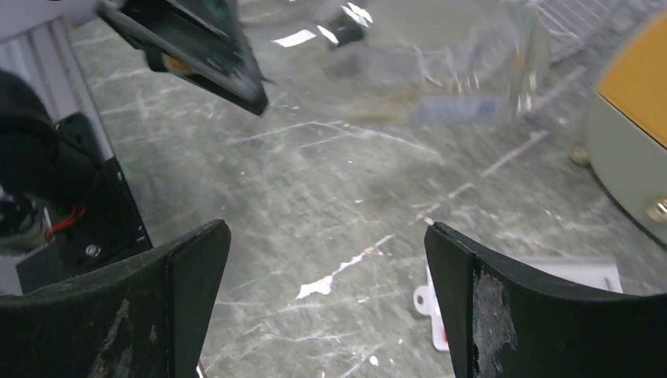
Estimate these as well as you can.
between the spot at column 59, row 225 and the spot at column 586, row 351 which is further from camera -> spot at column 59, row 225
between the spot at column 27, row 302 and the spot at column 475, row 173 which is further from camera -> spot at column 475, row 173
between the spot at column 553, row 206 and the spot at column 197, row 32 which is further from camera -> spot at column 553, row 206
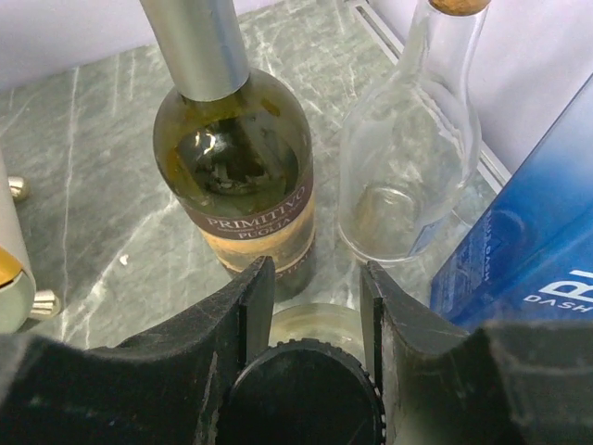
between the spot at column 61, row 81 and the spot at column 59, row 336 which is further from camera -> spot at column 61, row 81
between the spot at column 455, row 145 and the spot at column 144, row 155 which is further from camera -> spot at column 144, row 155
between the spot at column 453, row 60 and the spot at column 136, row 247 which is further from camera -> spot at column 136, row 247
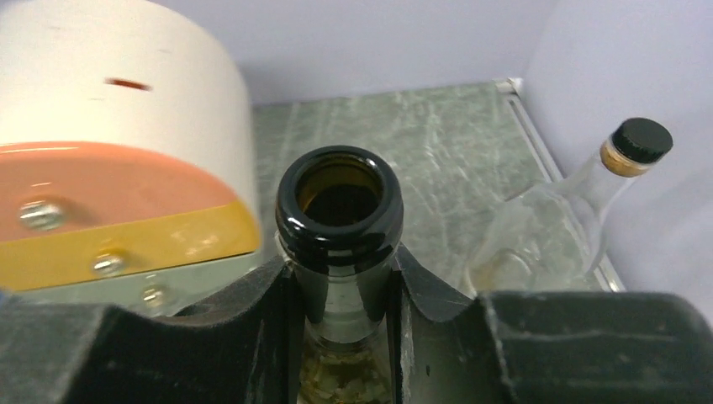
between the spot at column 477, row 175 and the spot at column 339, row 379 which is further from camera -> spot at column 477, row 175
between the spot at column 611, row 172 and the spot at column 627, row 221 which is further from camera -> spot at column 627, row 221
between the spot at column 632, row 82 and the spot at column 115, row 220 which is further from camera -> spot at column 632, row 82
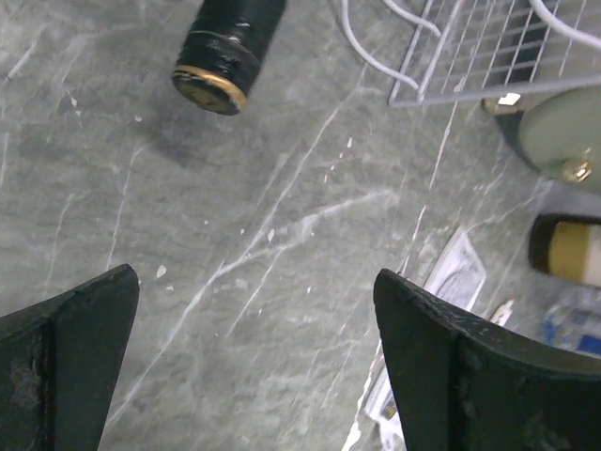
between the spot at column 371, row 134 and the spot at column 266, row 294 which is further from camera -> spot at column 371, row 134
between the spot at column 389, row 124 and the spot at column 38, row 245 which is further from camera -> spot at column 389, row 124
